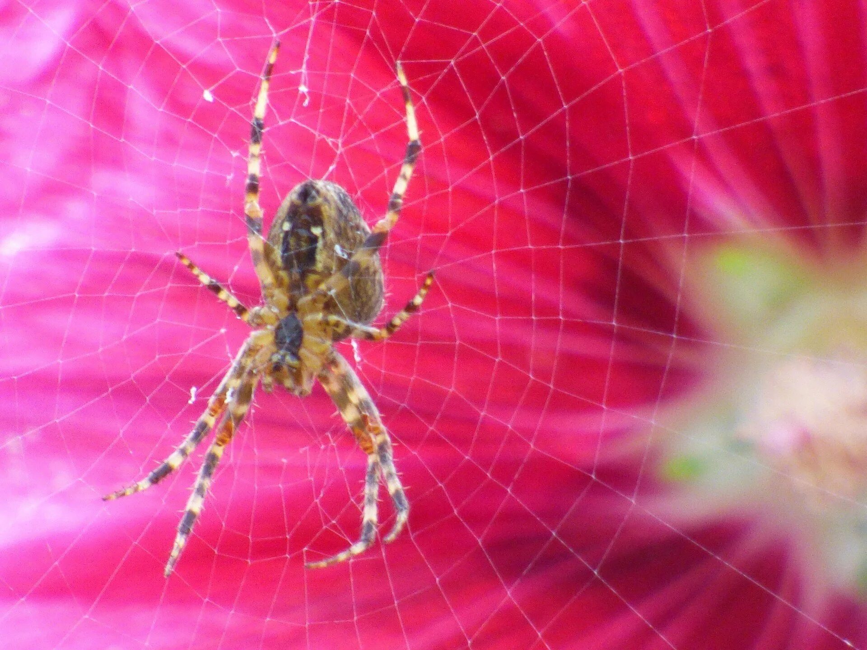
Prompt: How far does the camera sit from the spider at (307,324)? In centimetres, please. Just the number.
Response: 7.8

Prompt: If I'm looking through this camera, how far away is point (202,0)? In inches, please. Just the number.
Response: 3.6

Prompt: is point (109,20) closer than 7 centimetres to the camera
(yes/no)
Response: No.

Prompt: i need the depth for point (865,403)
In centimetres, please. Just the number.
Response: 8.6

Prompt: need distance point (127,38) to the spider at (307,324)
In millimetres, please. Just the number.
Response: 29

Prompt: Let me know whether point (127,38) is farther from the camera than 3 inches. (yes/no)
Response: Yes.

